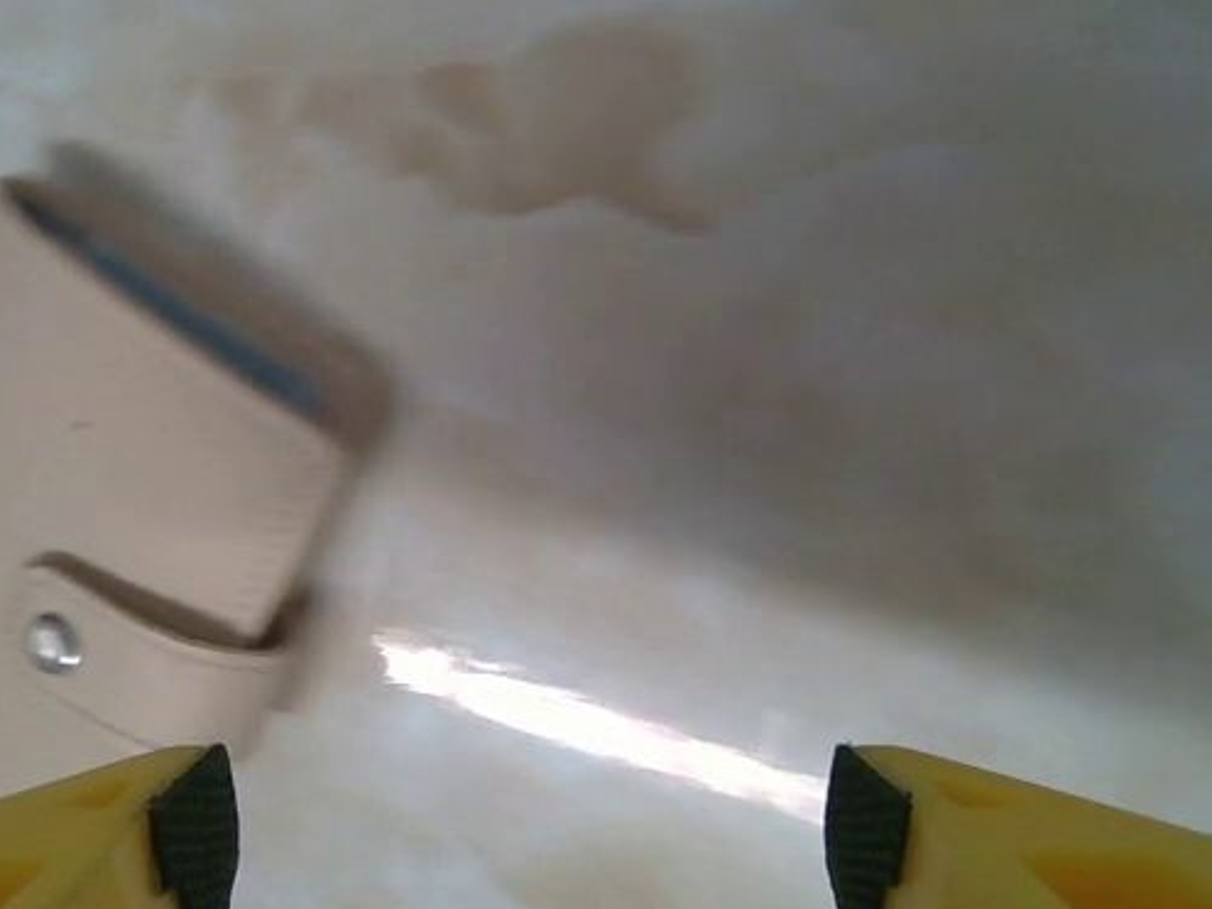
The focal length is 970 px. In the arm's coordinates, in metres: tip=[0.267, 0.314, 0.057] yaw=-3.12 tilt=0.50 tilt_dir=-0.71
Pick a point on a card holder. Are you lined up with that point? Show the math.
Card holder: at (121, 481)
Spot straight below the gripper: (656, 641)
Error right in the picture: about -0.079 m
Error up in the picture: about 0.022 m
Picture right, in the arm's axes = (cos(yaw), sin(yaw)) = (cos(-3.12), sin(-3.12)) = (-1.000, -0.022)
Picture up, in the arm's axes = (-sin(yaw), cos(yaw)) = (0.022, -1.000)
Move = error right * picture right + error up * picture up = -0.079 * (-1.000, -0.022) + 0.022 * (0.022, -1.000) = (0.079, -0.020) m
New position = tip + move = (0.267, 0.314) + (0.079, -0.020) = (0.346, 0.294) m
Distance to move = sqrt(0.079^2 + (-0.020)^2) = 0.081 m
Lined up (within 0.02 m)? 0.081 >= 0.02, so no
